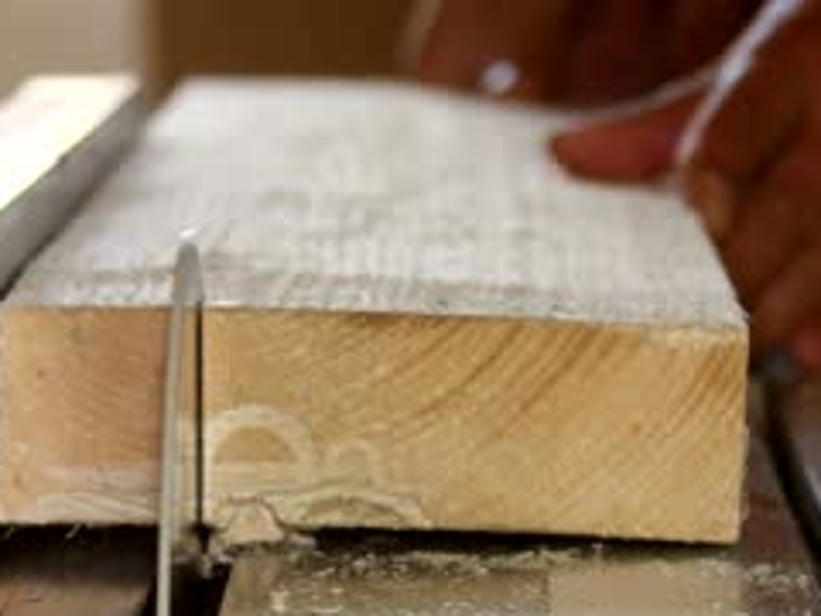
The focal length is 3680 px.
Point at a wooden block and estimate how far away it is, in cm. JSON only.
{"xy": [378, 330], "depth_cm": 71.4}
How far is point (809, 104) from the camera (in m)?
0.900
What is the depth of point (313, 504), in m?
0.723
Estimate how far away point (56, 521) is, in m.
0.726
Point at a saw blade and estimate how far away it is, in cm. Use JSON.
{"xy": [179, 453], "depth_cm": 71.7}
